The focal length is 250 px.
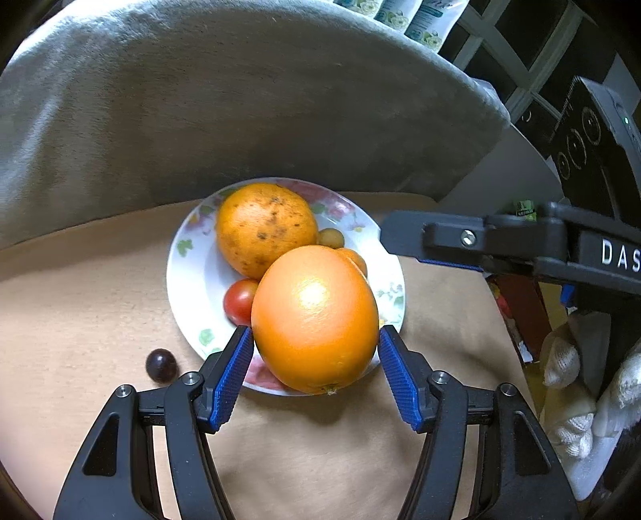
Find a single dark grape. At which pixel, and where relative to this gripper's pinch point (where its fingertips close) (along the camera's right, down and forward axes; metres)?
[161,365], offset (-0.096, 0.027, -0.007)

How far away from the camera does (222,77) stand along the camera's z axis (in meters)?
0.110

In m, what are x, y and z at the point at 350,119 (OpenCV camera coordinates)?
(0.028, -0.121, 0.176)

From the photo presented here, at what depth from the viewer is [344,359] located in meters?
0.096

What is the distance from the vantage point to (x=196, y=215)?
171 millimetres

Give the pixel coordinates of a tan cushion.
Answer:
(92, 288)

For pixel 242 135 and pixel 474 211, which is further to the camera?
pixel 474 211

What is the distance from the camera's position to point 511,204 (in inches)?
19.32

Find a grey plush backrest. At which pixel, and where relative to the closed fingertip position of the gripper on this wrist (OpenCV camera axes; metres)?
(200, 100), offset (-0.072, -0.139, -0.014)

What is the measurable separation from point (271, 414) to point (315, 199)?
0.600 ft

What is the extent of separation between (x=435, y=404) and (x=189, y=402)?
7.9 centimetres

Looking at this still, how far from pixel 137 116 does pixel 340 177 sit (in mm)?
193

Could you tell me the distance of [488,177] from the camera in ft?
1.086

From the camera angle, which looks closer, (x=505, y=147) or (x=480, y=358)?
(x=480, y=358)

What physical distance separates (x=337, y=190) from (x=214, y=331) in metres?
0.189

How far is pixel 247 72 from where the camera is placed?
0.114 metres

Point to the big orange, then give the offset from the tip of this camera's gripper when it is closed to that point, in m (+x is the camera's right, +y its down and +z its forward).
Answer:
[315, 320], offset (0.000, -0.013, -0.031)

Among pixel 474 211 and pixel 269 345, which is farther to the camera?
pixel 474 211

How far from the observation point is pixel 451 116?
19.2 centimetres

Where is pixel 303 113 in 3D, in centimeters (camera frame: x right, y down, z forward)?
(-0.9, -11.4, 15.9)

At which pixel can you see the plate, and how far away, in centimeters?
(188,280), 15.2 centimeters

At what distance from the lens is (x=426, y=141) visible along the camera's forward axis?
22.2cm
